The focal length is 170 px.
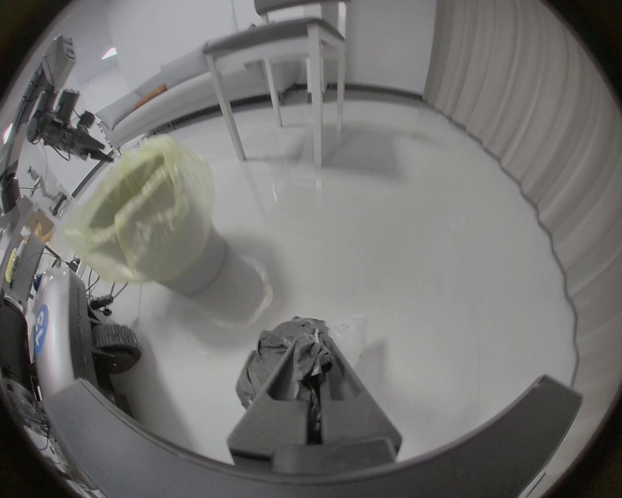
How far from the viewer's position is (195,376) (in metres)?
0.240

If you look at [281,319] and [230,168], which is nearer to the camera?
[281,319]

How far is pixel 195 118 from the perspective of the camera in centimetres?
128.3

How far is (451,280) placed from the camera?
1.019ft

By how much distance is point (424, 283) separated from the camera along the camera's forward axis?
1.030 ft

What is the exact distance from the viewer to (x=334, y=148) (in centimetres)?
60.9

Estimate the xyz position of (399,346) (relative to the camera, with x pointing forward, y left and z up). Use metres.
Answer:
(0.258, -0.163, -0.177)

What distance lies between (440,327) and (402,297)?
0.341 feet

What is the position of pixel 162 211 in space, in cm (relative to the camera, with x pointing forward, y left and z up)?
(15.9, 18.0, 4.6)

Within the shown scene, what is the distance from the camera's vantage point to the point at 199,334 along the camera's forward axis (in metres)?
0.285

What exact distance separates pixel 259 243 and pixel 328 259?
0.550 ft

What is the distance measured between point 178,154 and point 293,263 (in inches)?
11.34

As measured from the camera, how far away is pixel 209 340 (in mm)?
280

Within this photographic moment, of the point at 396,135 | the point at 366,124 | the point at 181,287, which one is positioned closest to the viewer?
the point at 181,287

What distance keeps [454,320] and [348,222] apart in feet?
1.086

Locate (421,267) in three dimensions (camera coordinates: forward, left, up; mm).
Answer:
(333, -250, -41)

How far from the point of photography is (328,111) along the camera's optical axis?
90.7 cm

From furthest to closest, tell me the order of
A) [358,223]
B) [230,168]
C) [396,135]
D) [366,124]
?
[366,124] → [396,135] → [230,168] → [358,223]

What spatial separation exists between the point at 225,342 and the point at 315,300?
0.646 ft

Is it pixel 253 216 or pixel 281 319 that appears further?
pixel 253 216

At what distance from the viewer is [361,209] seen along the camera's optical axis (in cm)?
42.8

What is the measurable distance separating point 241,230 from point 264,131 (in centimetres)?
68.3

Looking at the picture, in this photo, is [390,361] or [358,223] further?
[358,223]
